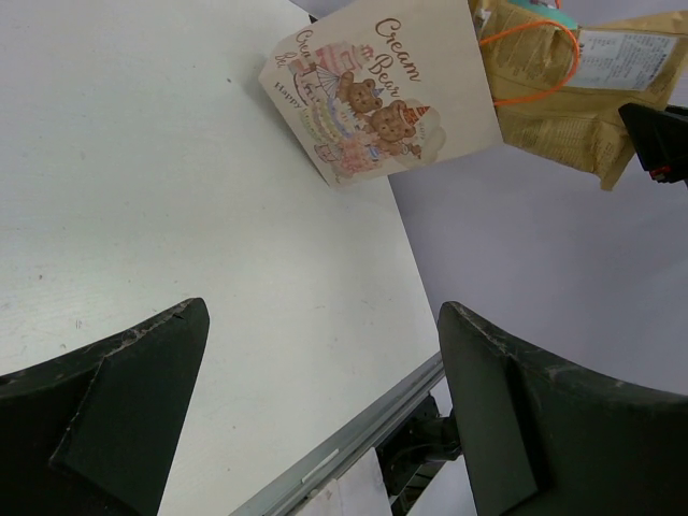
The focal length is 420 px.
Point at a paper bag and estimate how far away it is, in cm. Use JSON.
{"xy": [378, 86], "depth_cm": 53.2}
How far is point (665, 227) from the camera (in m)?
0.679
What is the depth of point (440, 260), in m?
0.893
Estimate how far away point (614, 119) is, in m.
0.493
